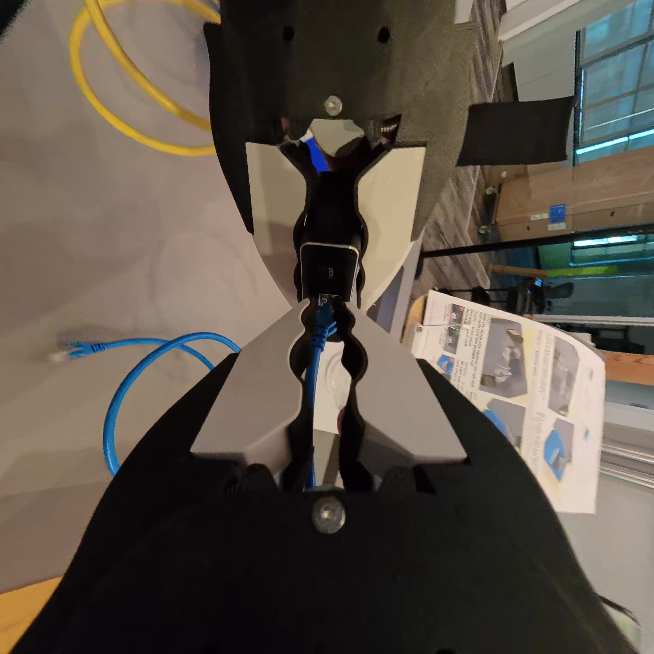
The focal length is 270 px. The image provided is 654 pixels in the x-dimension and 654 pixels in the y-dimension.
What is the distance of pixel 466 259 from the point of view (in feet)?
10.847

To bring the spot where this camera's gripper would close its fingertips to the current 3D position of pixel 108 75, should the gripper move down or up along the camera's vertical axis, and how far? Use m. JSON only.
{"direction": "up", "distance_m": 0.235}

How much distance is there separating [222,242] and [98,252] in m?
0.135

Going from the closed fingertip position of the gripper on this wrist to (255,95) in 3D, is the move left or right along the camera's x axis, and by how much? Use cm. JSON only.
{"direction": "left", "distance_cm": 2.7}

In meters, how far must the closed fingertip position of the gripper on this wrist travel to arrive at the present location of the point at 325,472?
0.508

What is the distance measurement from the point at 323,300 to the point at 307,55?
0.308ft

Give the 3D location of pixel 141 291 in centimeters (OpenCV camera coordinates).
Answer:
(-20.6, -4.0, 30.5)

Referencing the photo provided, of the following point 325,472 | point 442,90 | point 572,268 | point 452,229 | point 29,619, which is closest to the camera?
point 442,90

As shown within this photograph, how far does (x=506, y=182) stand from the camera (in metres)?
3.488

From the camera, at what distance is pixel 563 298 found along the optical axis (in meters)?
3.843

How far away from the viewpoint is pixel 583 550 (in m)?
3.076

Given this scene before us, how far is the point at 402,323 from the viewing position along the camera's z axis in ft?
2.501

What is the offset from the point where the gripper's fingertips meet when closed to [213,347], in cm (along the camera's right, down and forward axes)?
(-15.3, 4.2, 21.8)

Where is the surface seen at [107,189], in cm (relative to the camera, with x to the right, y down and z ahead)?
(-22.2, -13.9, 27.8)

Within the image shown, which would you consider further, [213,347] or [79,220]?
[213,347]

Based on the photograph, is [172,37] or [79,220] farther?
[172,37]

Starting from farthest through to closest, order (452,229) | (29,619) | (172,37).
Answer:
1. (452,229)
2. (172,37)
3. (29,619)

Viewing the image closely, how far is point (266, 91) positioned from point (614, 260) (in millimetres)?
5788

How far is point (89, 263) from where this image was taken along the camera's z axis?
27.1cm

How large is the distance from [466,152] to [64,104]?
121.0 centimetres

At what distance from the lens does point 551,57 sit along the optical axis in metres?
3.747

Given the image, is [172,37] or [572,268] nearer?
[172,37]

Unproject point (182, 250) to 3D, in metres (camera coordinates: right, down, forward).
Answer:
(-0.176, -0.093, 0.333)

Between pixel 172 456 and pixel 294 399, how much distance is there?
3.1 centimetres

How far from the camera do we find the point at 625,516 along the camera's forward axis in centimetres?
296.8

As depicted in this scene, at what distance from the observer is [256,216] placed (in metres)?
0.134

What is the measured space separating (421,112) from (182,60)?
14.89 inches
